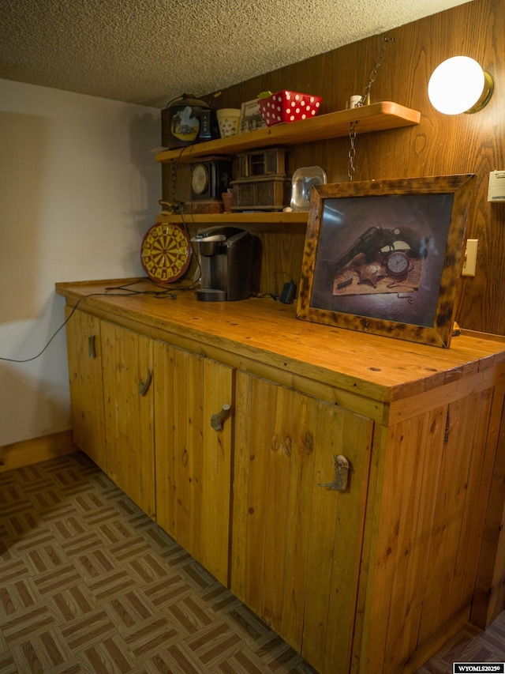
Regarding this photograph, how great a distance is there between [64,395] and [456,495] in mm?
2168

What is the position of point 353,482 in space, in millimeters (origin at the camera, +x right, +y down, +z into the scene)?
(246, 355, 1185)

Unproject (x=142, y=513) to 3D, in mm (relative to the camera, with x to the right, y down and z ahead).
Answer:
(-513, 820, 2258)

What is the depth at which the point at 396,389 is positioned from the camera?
41.7 inches

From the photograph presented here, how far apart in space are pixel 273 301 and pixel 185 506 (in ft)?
3.10

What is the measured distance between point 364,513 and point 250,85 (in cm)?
197

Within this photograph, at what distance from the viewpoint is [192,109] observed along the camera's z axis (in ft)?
7.65

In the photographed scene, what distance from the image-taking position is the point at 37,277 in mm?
2580

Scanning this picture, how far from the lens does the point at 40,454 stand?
272 cm

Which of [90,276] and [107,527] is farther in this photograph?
[90,276]

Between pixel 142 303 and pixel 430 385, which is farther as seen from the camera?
pixel 142 303

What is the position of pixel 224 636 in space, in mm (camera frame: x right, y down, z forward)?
(-92, 980, 1588)

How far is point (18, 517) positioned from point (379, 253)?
194cm

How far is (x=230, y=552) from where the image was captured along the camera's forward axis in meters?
1.65

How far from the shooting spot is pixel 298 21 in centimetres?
167

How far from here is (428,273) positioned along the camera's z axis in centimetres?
144

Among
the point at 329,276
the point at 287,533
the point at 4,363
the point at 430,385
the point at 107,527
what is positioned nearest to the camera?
the point at 430,385

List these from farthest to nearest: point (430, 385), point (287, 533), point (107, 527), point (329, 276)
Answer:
point (107, 527), point (329, 276), point (287, 533), point (430, 385)

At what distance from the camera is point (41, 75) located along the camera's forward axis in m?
2.29

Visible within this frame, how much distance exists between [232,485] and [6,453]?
5.31ft

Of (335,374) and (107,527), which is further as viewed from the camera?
(107,527)

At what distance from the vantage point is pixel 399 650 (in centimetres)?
138

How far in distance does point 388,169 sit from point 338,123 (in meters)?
0.25
